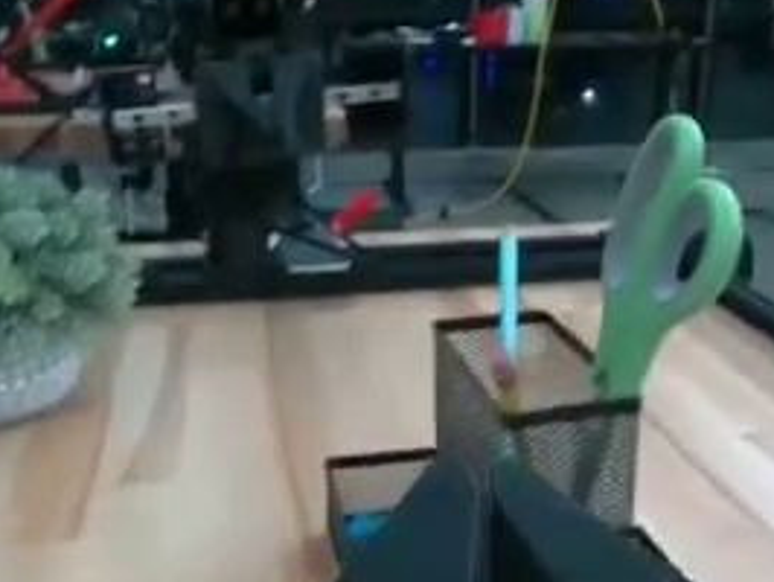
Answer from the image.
The actual length of the green-handled scissors @ <682, 208> is close to 9 centimetres.
Measured in 3D, the distance from the organizer @ <565, 429> to the green-handled scissors @ <682, 208> is 8 centimetres.
